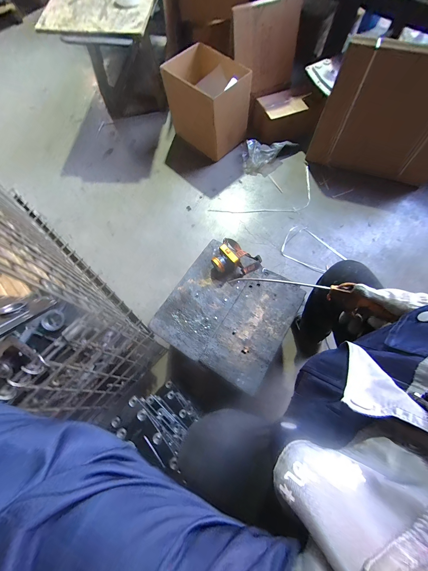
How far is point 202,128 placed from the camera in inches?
46.54

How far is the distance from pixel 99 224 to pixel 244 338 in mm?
979

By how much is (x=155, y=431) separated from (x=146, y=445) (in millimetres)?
31

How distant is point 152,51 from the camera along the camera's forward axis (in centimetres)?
127.0

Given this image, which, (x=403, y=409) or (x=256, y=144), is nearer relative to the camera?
(x=403, y=409)

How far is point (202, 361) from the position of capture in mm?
595

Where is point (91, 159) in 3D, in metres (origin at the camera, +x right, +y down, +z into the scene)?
(-0.749, -0.768, 1.326)

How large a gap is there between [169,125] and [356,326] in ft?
4.67

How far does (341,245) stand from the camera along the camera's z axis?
990 mm

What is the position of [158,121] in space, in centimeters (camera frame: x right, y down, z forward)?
(-32.4, -94.7, 126.1)

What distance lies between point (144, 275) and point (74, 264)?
291 mm

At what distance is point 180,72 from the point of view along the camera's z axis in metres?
1.11

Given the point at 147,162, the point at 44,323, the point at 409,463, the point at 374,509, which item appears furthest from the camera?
the point at 147,162

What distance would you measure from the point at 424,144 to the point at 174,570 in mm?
1439

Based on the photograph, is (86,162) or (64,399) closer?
(64,399)

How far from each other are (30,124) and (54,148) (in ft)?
0.62

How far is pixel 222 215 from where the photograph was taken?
3.675 ft

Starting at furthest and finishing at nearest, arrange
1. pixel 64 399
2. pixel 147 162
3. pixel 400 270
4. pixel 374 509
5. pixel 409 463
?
pixel 147 162 > pixel 400 270 > pixel 64 399 > pixel 409 463 > pixel 374 509

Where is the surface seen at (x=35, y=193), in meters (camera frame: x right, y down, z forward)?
(-1.034, -0.531, 1.262)

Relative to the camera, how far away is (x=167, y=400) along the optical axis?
61.5cm

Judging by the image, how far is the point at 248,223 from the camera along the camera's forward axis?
1.08 meters

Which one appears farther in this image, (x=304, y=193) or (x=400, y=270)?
(x=304, y=193)

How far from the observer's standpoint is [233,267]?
0.69 meters
